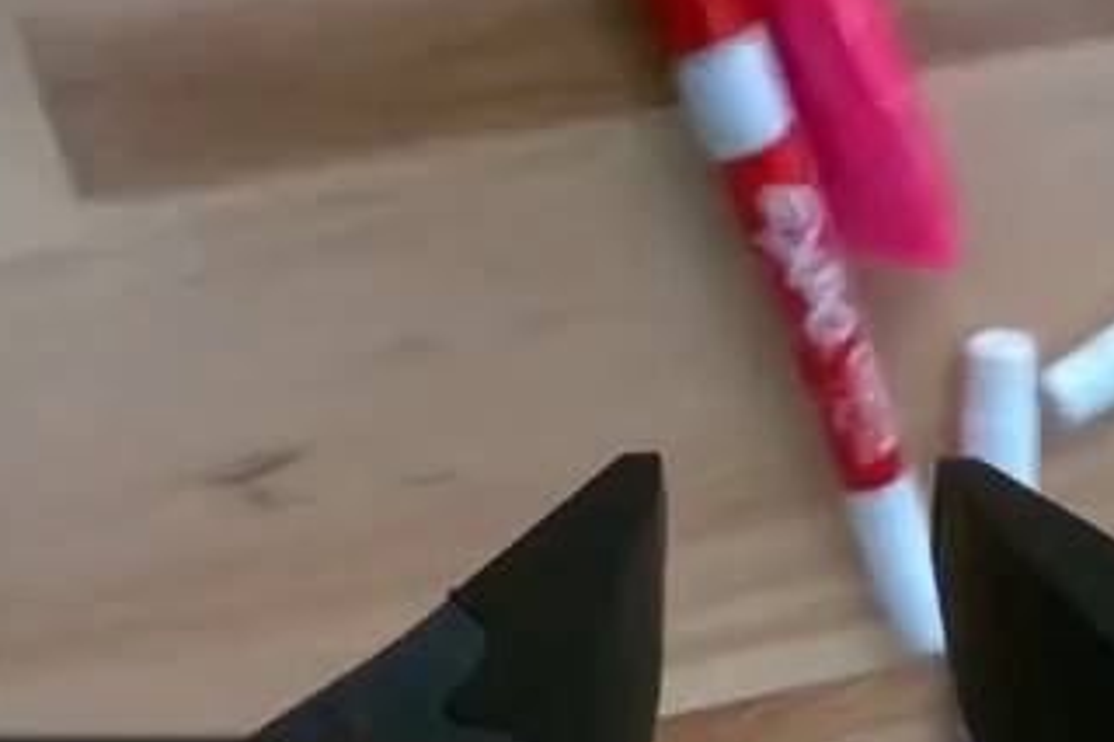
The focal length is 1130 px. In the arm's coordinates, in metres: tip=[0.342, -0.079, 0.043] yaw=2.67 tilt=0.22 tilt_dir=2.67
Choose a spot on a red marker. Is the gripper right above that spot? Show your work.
Red marker: pixel (711, 12)
Where the gripper would land: (727, 367)
Offset right in the image: about -0.003 m
Offset up in the image: about 0.046 m
Image right, in the arm's axes = (cos(yaw), sin(yaw)) = (cos(2.67), sin(2.67)) = (-0.891, 0.454)
Image up, in the arm's axes = (-sin(yaw), cos(yaw)) = (-0.454, -0.891)
Move = offset right * image right + offset up * image up = -0.003 * (-0.891, 0.454) + 0.046 * (-0.454, -0.891) = (-0.018, -0.042) m
Target = tip + move = (0.342, -0.079) + (-0.018, -0.042) = (0.324, -0.121) m
Distance to move = sqrt((-0.018)^2 + (-0.042)^2) = 0.046 m
Lined up (within 0.02 m)? 0.046 >= 0.02, so no
